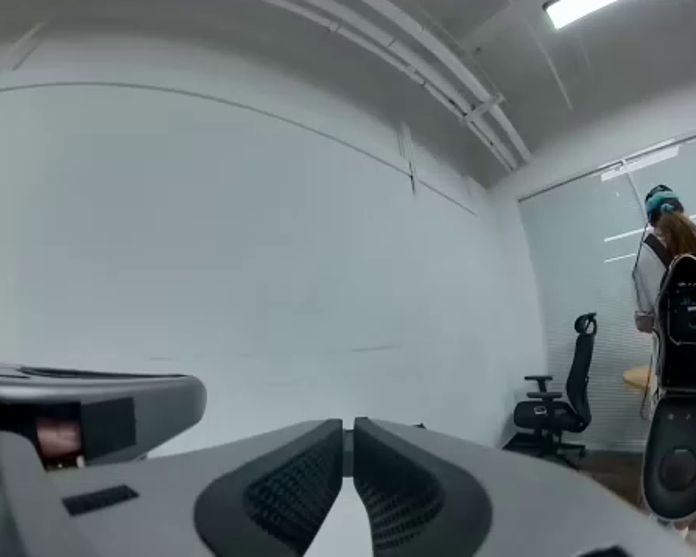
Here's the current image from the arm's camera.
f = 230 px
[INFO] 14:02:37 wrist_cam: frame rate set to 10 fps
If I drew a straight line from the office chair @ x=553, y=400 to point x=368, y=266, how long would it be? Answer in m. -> Roughly 1.64 m
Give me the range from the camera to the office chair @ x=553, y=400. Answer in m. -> Roughly 1.22 m
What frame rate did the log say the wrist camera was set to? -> 10 fps
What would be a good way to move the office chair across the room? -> Hold it by the backrest and roll it slowly on its base, keeping clear of the gripper and other equipment.
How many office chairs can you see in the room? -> There is one office chair in view.
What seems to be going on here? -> The gripper doesn't seem to be handling anything, while someone wearing a teal and black head covering stands off to the right, so the exact task isn't clear.
